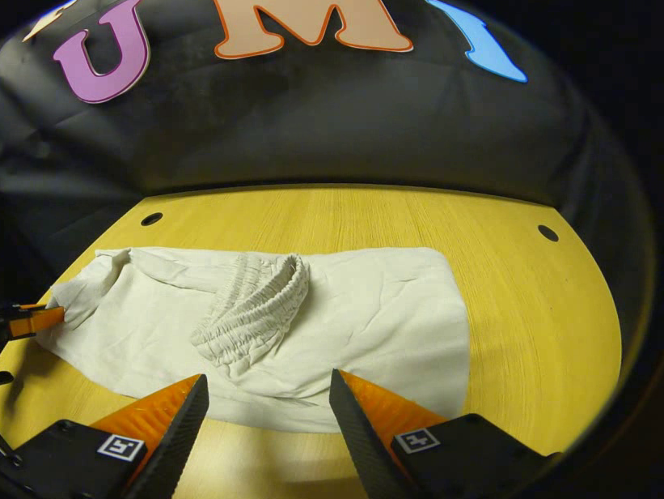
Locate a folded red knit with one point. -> I can't see the folded red knit here.
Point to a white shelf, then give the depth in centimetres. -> I don't see the white shelf anywhere in the frame.
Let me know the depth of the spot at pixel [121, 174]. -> It's roughly 46.6 centimeters from the lens.
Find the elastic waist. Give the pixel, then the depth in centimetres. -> [255, 309], 19.7 centimeters
